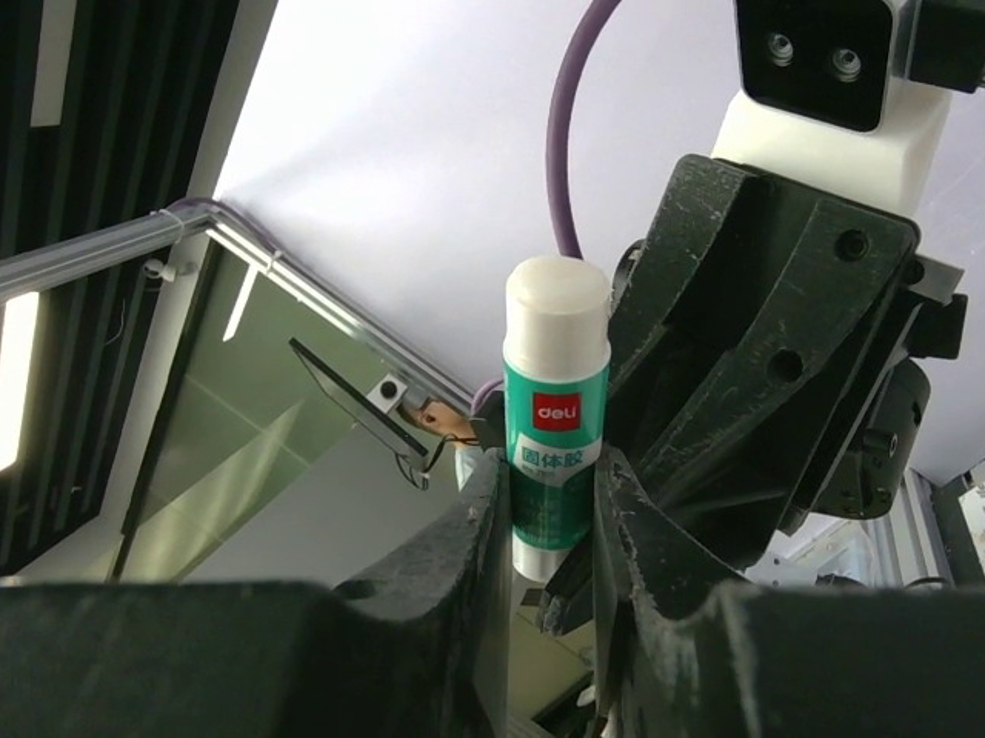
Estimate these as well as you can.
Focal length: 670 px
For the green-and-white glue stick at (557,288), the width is 18 millimetres.
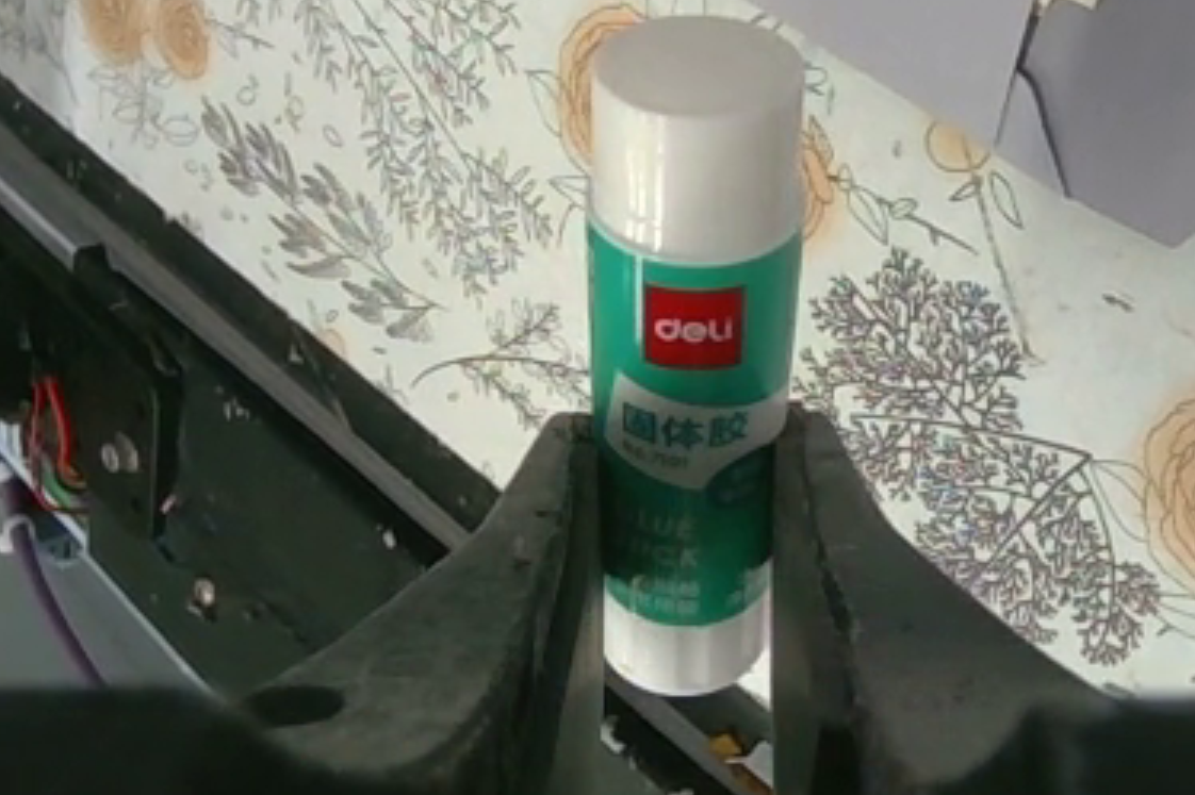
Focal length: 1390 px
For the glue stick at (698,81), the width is 18 millimetres.
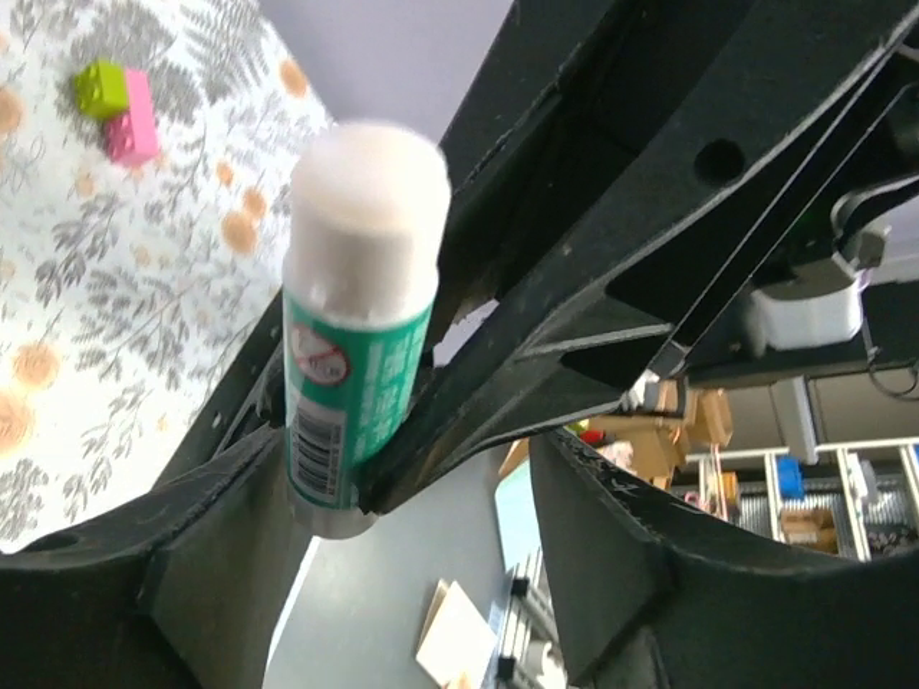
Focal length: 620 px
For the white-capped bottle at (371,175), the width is 18 millimetres.
